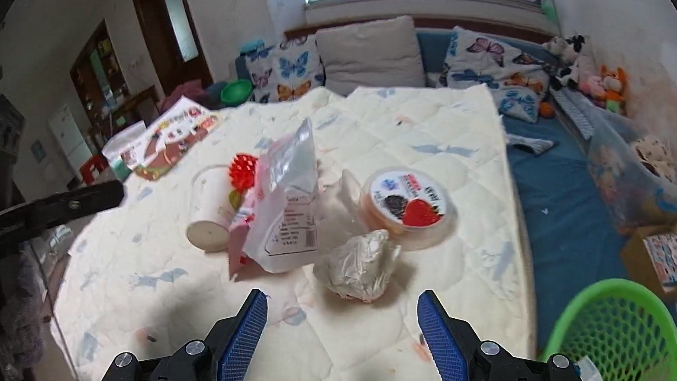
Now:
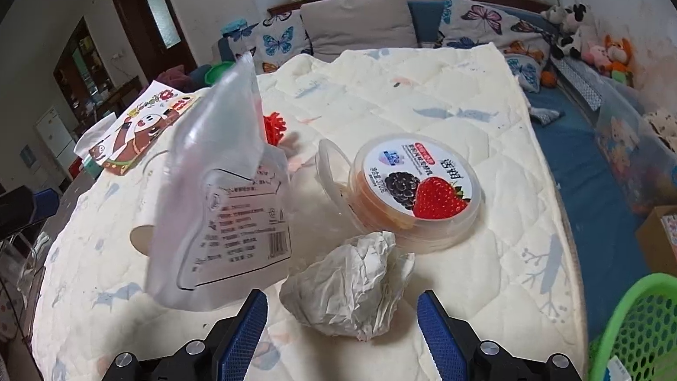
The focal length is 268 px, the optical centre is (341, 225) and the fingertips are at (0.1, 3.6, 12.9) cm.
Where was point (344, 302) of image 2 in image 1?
[356, 269]
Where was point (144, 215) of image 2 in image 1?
[201, 214]
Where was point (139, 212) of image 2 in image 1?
[196, 211]
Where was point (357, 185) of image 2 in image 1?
[365, 202]
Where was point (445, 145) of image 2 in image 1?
[430, 176]
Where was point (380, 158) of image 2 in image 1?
[382, 184]
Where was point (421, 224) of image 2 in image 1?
[408, 229]
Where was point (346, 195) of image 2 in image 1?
[358, 208]
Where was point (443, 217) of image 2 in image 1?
[423, 225]
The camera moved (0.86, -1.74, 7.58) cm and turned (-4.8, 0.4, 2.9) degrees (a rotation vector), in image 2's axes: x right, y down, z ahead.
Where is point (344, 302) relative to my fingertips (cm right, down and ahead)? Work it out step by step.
Match in image 1: (356, 269)
Lens distortion: small
Without the rotation = (356, 269) rotated by (4.8, -0.4, -2.9) degrees = (356, 245)
Parallax in y = 245 - 302 = -57 px
Pixels from centre = 245 - 225 = 20 px
Depth = (focal length × move down - pixels from centre × move ahead) / parallax = (268 × (-1.74) - 20 × 7.58) / (-57) = (-466.32 - 151.6) / (-57) = -617.92 / (-57) = 10.8 cm
Right of the camera = (x - centre x) × depth / focal length = (344 - 341) × 10.8 / 268 = 0.1 cm
Down from the camera = (y - centre y) × depth / focal length = (302 - 225) × 10.8 / 268 = 3.1 cm
Offset = (right, down, depth) - fingertips = (0.1, 3.1, 10.8) - (0.1, 3.6, 12.9) = (0.0, -0.5, -2.1) cm
If I closed now, would that point be between the fingertips? yes
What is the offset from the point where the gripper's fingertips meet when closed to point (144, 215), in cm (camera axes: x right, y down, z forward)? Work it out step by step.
Match in image 1: (201, 214)
Lens distortion: too large to triangulate
Estimated depth ≈ 16.4 cm
Right of the camera ≈ -15.1 cm
Down from the camera ≈ -0.7 cm
Offset = (right, down, depth) - fingertips = (-15.1, -0.7, 16.4) - (0.1, 3.6, 12.9) = (-15.2, -4.3, 3.5) cm
If I closed now, would that point be between the fingertips? no
